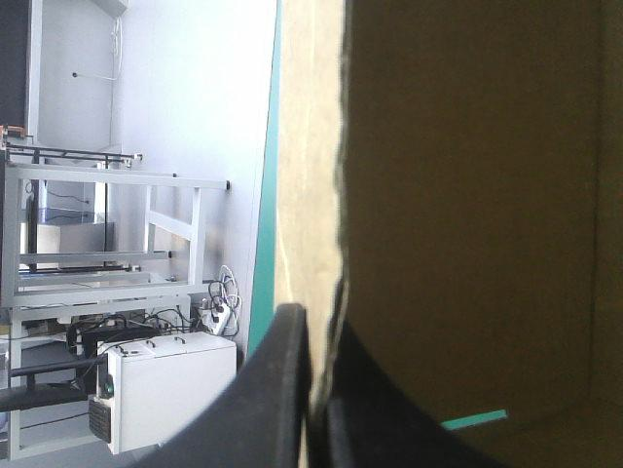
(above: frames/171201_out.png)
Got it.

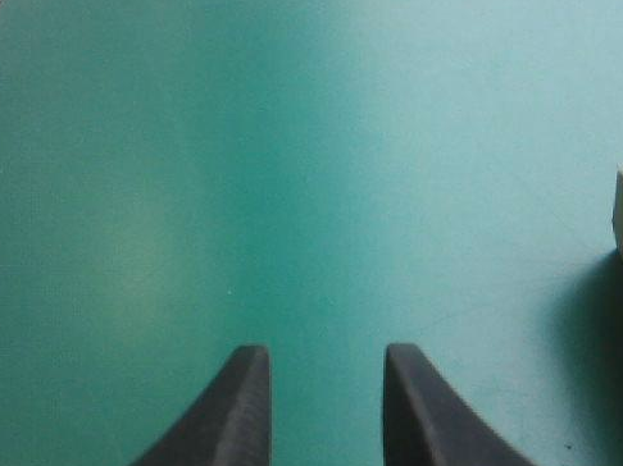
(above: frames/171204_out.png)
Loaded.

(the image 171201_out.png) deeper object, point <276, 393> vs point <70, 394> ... point <70, 394>
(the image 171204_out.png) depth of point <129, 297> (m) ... 0.39
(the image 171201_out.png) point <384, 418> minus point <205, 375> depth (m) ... -2.97
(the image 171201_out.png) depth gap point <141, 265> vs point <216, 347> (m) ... 1.55
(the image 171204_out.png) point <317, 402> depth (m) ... 0.35
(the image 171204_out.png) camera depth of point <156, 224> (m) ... 0.42
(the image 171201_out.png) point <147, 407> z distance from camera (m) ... 2.82
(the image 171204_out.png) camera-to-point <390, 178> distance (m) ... 0.41
